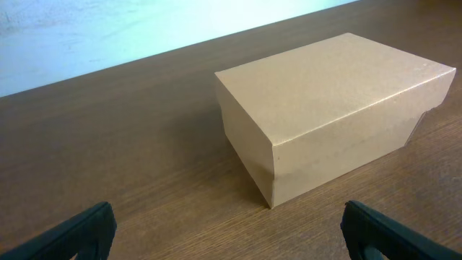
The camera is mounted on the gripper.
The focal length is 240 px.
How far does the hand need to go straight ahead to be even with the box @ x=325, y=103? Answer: Around 129 mm forward.
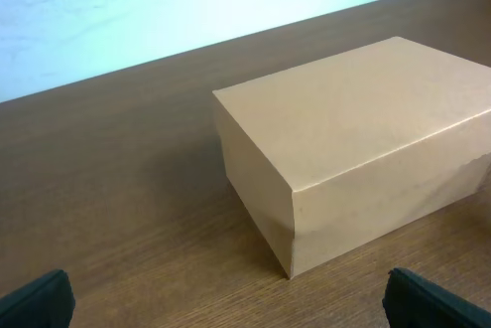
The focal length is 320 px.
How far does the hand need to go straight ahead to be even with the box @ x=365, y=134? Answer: Around 128 mm forward.
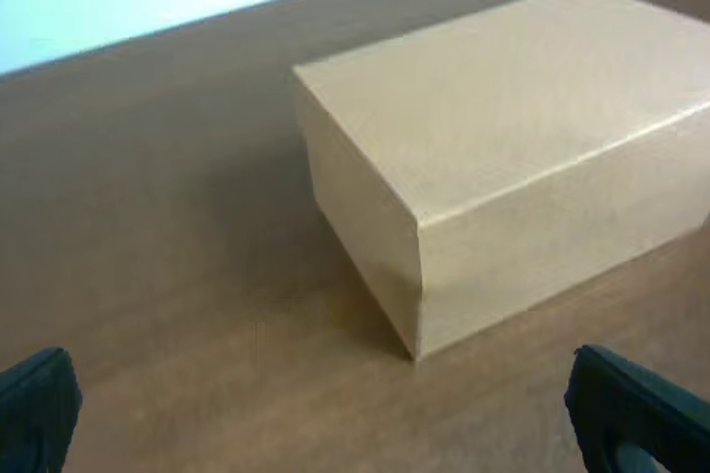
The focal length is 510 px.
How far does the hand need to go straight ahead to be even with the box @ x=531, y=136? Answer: Around 128 mm forward.
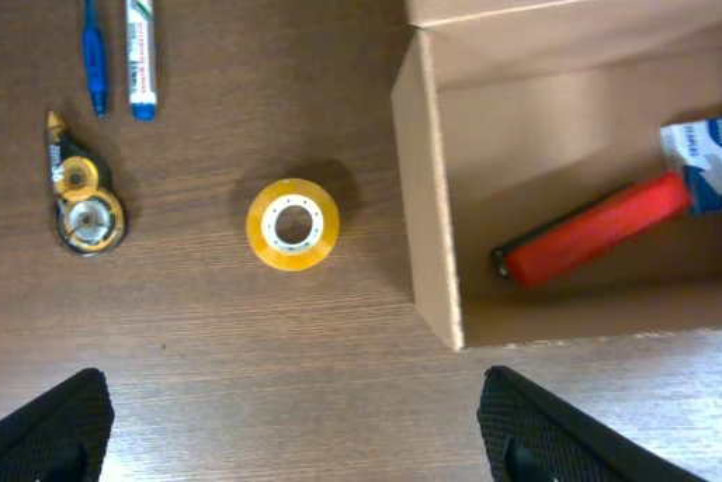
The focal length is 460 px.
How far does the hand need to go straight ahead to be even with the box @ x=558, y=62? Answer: Around 197 mm forward.
